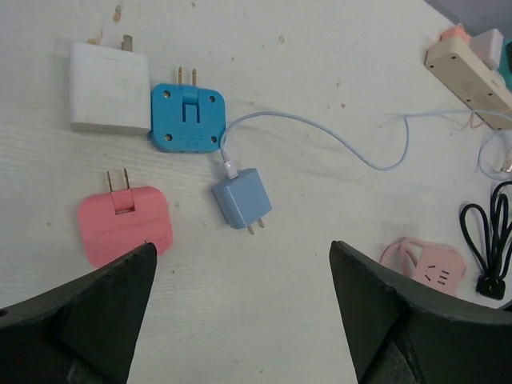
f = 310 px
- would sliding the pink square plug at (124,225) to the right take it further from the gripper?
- No.
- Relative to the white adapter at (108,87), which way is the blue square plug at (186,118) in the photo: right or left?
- Right.
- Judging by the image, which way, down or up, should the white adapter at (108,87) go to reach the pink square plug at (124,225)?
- Down.
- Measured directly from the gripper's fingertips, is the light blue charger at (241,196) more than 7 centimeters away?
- Yes.
